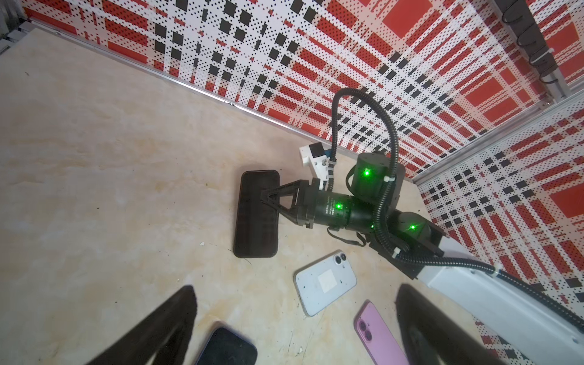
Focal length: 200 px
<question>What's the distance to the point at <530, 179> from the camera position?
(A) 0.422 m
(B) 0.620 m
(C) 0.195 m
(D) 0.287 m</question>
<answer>B</answer>
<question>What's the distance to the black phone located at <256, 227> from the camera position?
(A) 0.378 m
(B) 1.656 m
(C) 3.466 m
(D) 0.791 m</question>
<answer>A</answer>
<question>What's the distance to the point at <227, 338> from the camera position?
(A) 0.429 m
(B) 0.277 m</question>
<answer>B</answer>
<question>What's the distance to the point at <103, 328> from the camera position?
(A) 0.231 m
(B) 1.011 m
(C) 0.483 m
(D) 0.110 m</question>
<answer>A</answer>
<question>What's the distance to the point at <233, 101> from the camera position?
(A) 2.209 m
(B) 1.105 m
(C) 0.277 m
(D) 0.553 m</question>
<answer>D</answer>
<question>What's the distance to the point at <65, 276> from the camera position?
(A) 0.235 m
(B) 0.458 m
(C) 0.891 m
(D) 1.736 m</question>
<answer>A</answer>
